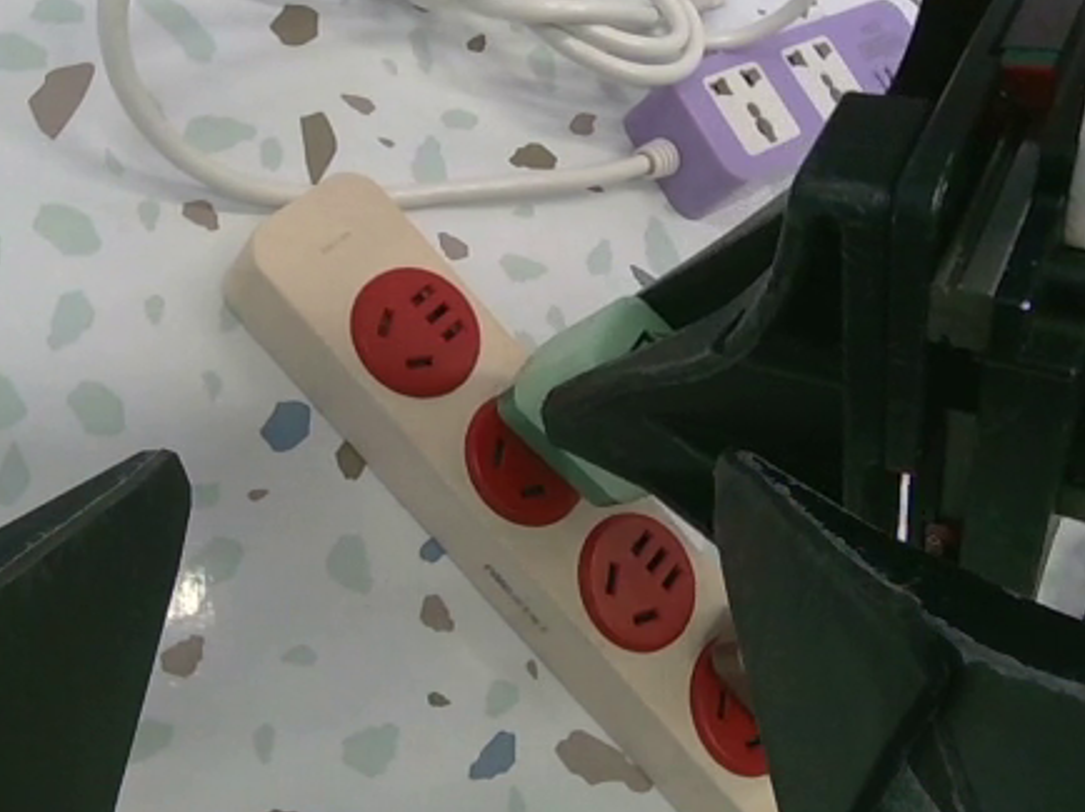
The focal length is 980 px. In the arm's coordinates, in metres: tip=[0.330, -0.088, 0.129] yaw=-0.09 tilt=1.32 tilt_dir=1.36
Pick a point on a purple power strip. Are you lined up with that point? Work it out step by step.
Purple power strip: at (743, 123)
Spot straight below the gripper: (264, 598)
Offset right in the image ≈ 0.149 m
Offset up in the image ≈ 0.173 m
Image right, in the arm's axes = (cos(yaw), sin(yaw)) = (cos(-0.09), sin(-0.09)) = (0.996, -0.090)
Image up, in the arm's axes = (-sin(yaw), cos(yaw)) = (0.090, 0.996)
Move = offset right × image right + offset up × image up = 0.149 × (0.996, -0.090) + 0.173 × (0.090, 0.996) = (0.164, 0.159) m
Goal = tip + move = (0.330, -0.088) + (0.164, 0.159) = (0.494, 0.071) m
Distance to move = √(0.164² + 0.159²) = 0.228 m
Lined up (within 0.02 m)? 0.228 ≥ 0.02, so no
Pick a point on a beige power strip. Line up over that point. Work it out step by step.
Beige power strip: at (303, 268)
Spot straight below the gripper: (264, 598)
Offset right in the image ≈ -0.005 m (as if seen from straight overhead; perspective puts the point's pixel right of the landing spot)
Offset up in the image ≈ 0.079 m
Image right, in the arm's axes = (cos(yaw), sin(yaw)) = (cos(-0.09), sin(-0.09)) = (0.996, -0.090)
Image up, in the arm's axes = (-sin(yaw), cos(yaw)) = (0.090, 0.996)
Move = offset right × image right + offset up × image up = -0.005 × (0.996, -0.090) + 0.079 × (0.090, 0.996) = (0.002, 0.079) m
Goal = tip + move = (0.330, -0.088) + (0.002, 0.079) = (0.332, -0.009) m
Distance to move = √(0.002² + 0.079²) = 0.079 m
Lined up before moving (within 0.02 m)? 0.079 ≥ 0.02, so no
